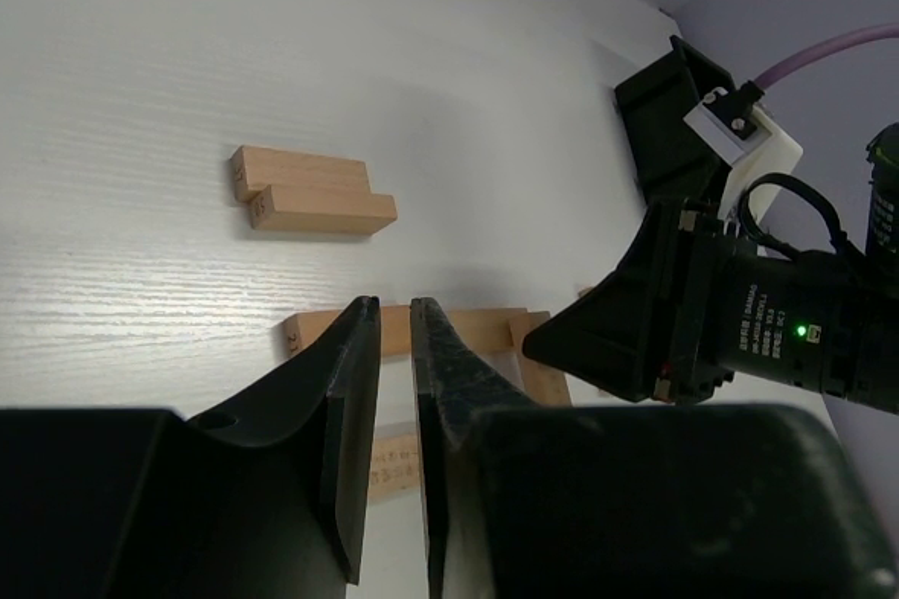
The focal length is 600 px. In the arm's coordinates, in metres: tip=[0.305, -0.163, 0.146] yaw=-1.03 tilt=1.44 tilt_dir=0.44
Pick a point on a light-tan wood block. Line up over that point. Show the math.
Light-tan wood block: at (396, 473)
Where the gripper would land: (195, 413)
Gap right in the picture ≈ 0.096 m
Gap up in the picture ≈ -0.017 m
Picture right, in the arm's axes = (cos(yaw), sin(yaw)) = (cos(-1.03), sin(-1.03)) = (0.515, -0.857)
Picture up, in the arm's axes = (-sin(yaw), cos(yaw)) = (0.857, 0.515)
Move = gap right × picture right + gap up × picture up = 0.096 × (0.515, -0.857) + (-0.017) × (0.857, 0.515) = (0.035, -0.091) m
Goal = tip + move = (0.305, -0.163) + (0.035, -0.091) = (0.340, -0.254) m
Distance to move = √(0.035² + (-0.091)²) = 0.097 m
Lined up before moving (within 0.02 m)? 0.097 ≥ 0.02, so no
